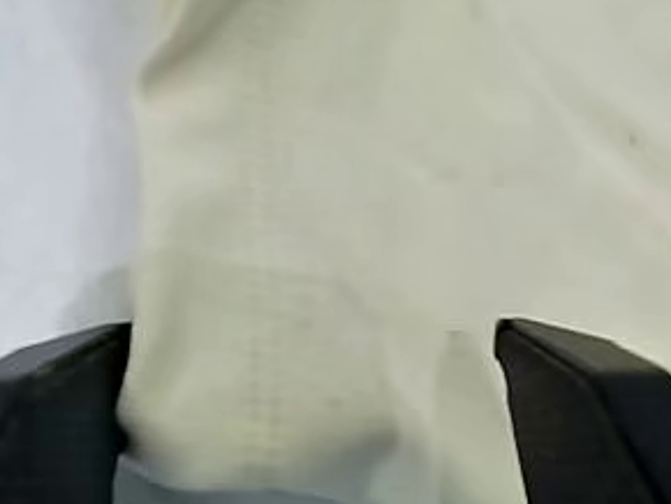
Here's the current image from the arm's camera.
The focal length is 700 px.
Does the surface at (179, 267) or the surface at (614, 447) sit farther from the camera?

The surface at (179, 267).

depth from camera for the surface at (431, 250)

About 11.4 cm.

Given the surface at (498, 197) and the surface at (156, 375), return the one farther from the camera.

The surface at (498, 197).

